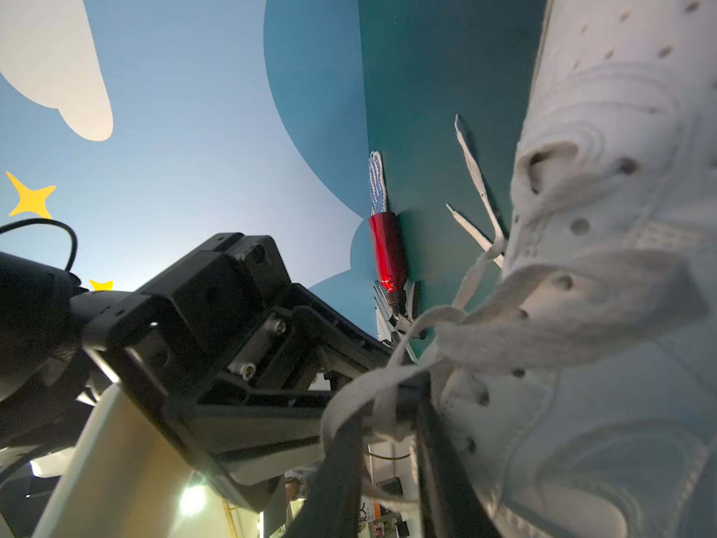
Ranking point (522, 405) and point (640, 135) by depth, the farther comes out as point (522, 405).
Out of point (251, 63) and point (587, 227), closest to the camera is point (587, 227).
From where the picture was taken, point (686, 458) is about 7 cm away.
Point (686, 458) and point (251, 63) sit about 77 cm from each other.
